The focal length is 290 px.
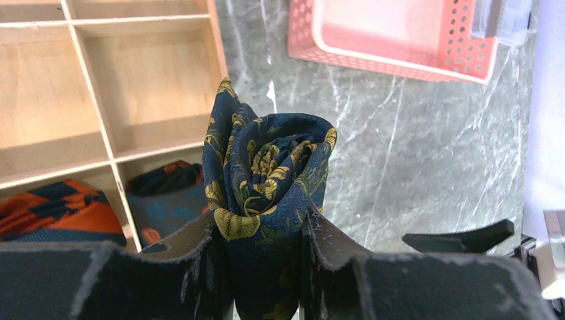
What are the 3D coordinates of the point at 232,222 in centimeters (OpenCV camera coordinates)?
(-1.7, 2.1, 9.8)

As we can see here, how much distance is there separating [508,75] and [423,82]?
24.3cm

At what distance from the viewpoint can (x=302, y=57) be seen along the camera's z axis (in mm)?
342

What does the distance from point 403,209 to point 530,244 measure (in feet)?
1.60

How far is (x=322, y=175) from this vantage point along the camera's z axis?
0.13m

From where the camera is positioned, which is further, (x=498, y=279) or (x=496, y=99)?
(x=496, y=99)

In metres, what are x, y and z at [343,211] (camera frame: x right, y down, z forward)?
(0.091, 0.073, 0.422)

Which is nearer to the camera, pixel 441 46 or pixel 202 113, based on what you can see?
pixel 202 113

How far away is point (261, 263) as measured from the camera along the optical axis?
10.2cm

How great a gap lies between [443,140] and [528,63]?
0.936 feet

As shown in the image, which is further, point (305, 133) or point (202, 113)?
point (202, 113)

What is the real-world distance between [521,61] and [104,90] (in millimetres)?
724

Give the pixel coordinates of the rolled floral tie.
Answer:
[266, 173]

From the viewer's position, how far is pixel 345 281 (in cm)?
4.0

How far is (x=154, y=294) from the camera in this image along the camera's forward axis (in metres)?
0.05

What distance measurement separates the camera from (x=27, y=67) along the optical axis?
24.1 cm

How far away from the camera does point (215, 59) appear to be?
0.28m

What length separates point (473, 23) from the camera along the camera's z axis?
0.41 m
